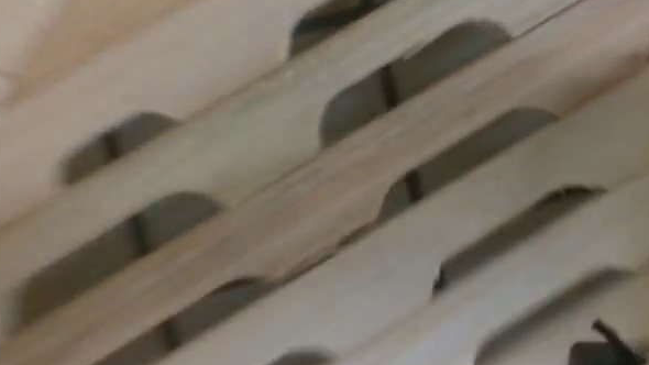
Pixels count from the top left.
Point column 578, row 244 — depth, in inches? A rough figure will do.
6 in

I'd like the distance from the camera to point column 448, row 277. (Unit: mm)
150 mm

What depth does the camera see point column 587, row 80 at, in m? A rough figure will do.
0.15 m

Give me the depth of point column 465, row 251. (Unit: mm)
150 mm

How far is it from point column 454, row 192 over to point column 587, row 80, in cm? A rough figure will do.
3 cm

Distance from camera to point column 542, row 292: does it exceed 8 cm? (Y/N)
Y

